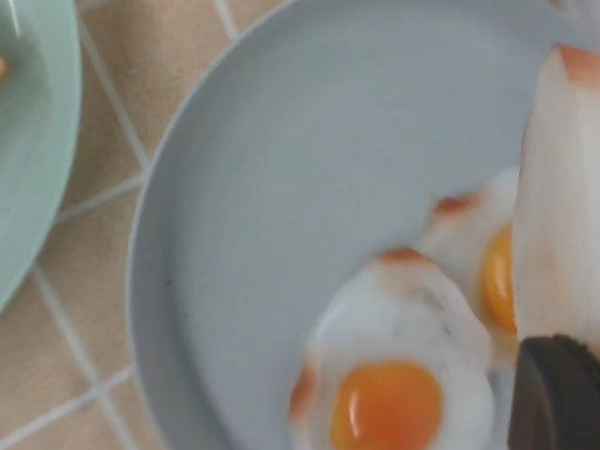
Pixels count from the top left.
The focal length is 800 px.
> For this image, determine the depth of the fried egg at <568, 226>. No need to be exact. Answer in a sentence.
The fried egg at <568, 226> lies at roughly 0.13m from the camera.
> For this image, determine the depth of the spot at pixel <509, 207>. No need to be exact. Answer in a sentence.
The spot at pixel <509, 207> lies at roughly 0.29m from the camera.
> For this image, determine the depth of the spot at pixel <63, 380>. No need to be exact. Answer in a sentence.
The spot at pixel <63, 380> lies at roughly 0.23m from the camera.
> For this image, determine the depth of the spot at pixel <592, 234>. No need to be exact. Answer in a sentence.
The spot at pixel <592, 234> lies at roughly 0.12m from the camera.
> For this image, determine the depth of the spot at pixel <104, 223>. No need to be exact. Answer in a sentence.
The spot at pixel <104, 223> lies at roughly 0.24m from the camera.
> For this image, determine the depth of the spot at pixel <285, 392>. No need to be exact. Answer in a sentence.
The spot at pixel <285, 392> lies at roughly 0.26m from the camera.
